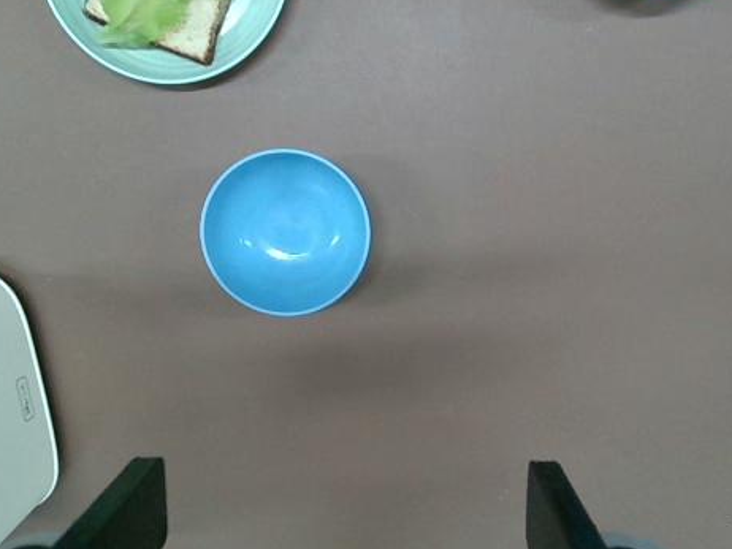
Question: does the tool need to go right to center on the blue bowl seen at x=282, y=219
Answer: no

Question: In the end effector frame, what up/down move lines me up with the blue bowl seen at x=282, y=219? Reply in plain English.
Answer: Approximately 5.1 centimeters up.

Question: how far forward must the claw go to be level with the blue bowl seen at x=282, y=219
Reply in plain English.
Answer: 36.4 centimeters ahead.

